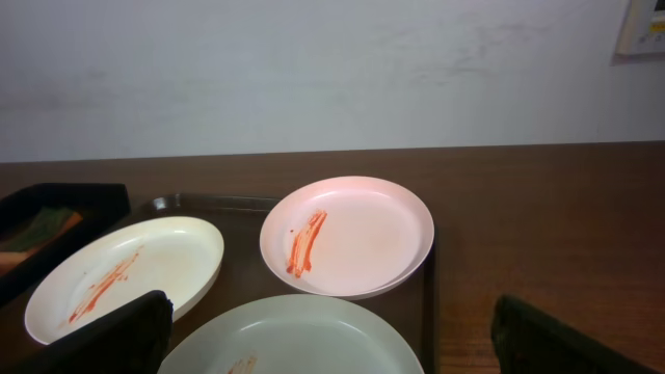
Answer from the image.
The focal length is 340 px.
depth diff the point at column 33, row 284 - the point at column 522, row 291: 58 millimetres
measured depth of the point at column 40, row 105: 682 millimetres
the point at column 519, row 196 to the point at column 496, row 196 straight line: 29 millimetres
the point at column 136, row 163 depth estimate: 681 millimetres
d(the point at column 522, row 291, the point at column 40, row 105): 894 millimetres
the point at column 519, row 196 depth (from camera): 444 millimetres
